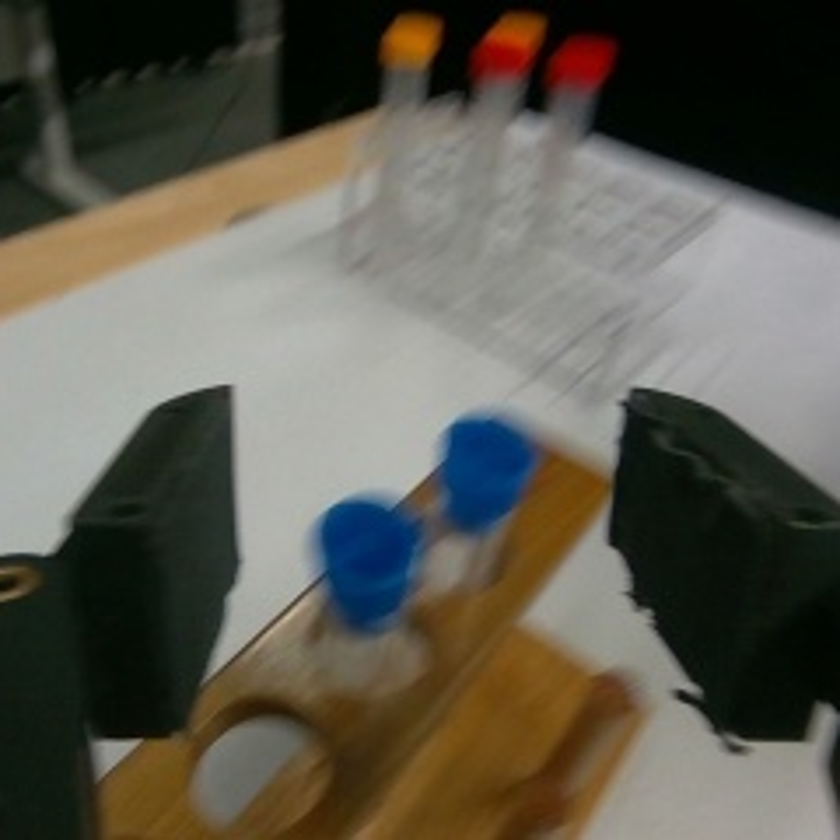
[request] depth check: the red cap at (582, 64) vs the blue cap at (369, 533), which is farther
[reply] red cap
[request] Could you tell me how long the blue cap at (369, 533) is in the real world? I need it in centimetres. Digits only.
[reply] 2.0
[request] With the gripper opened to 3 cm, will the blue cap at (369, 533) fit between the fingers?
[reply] yes
